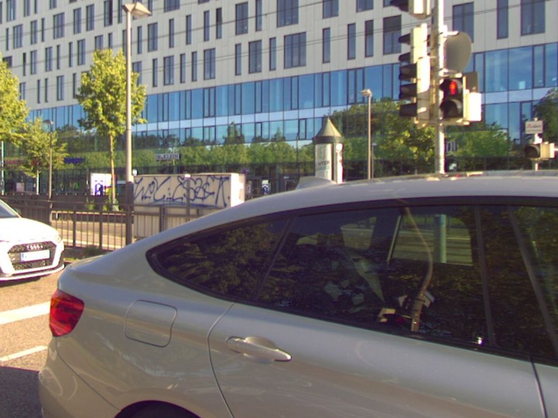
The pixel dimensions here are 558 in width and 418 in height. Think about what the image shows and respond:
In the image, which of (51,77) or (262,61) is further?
(51,77)

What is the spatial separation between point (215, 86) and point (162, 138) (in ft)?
24.5

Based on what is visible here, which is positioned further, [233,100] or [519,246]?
[233,100]

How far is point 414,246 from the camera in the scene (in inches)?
115

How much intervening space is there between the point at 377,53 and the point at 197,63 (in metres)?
16.5

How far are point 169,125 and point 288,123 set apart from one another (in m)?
12.5

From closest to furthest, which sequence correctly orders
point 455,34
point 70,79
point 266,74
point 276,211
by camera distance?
point 276,211, point 455,34, point 266,74, point 70,79

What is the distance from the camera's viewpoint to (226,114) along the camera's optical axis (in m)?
52.2

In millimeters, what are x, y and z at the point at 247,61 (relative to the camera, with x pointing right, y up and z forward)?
(-2711, 12427, 51540)

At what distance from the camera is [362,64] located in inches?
1837

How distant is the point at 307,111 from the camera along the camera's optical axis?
48709 millimetres

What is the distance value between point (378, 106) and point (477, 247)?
149 feet

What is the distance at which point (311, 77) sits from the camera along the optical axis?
48.6 m

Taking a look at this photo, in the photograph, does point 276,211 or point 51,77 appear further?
point 51,77

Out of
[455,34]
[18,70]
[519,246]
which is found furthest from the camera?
[18,70]

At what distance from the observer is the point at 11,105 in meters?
31.5

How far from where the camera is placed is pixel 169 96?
55.3m

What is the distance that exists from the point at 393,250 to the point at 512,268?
0.48m

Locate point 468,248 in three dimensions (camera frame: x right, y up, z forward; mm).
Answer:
(539, -108, 1899)

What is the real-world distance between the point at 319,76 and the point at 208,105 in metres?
10.7

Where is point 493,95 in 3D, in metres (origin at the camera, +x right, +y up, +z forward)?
(13.81, 7.36, 42.71)

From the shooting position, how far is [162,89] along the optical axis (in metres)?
55.9

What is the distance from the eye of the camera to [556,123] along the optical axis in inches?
682
